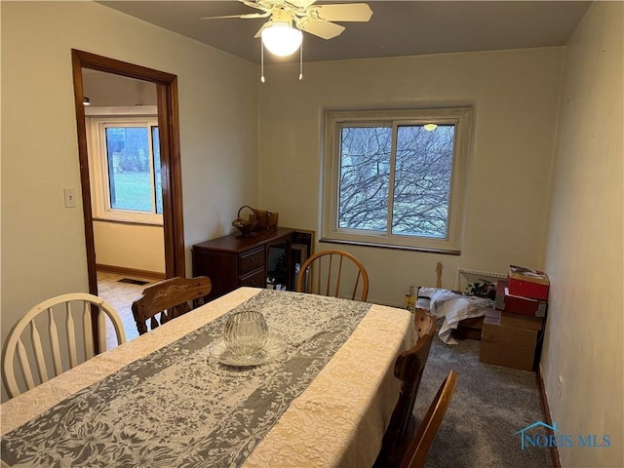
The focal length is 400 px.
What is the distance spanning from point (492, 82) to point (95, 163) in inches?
176

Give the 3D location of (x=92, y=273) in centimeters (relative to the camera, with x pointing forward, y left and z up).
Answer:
(247, 136, -25)

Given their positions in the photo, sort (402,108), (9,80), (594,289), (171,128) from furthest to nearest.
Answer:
1. (402,108)
2. (171,128)
3. (9,80)
4. (594,289)

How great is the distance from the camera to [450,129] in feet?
11.8

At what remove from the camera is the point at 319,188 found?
156 inches

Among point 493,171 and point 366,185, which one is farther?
point 366,185

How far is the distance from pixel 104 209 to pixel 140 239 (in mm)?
703

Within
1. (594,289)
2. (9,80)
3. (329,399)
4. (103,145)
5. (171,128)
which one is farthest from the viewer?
(103,145)

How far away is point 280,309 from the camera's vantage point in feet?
6.28

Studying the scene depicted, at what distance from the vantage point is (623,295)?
4.08ft

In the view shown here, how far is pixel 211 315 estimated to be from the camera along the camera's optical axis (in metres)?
1.80

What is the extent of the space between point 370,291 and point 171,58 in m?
2.65

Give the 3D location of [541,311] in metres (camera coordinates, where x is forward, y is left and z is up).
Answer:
(2.72, -1.57, -0.53)

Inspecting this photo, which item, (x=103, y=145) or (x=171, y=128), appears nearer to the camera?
(x=171, y=128)

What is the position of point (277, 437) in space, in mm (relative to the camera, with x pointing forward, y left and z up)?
(1028, 90, -526)

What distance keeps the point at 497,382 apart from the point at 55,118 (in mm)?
3130

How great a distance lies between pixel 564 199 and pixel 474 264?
1151 millimetres

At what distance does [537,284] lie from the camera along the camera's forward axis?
275 centimetres

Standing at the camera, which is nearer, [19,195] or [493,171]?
[19,195]

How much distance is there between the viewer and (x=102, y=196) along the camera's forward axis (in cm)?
498

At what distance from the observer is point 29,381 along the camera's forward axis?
133 centimetres

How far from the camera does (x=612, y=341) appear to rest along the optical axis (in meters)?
1.31

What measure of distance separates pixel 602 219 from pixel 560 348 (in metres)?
0.89
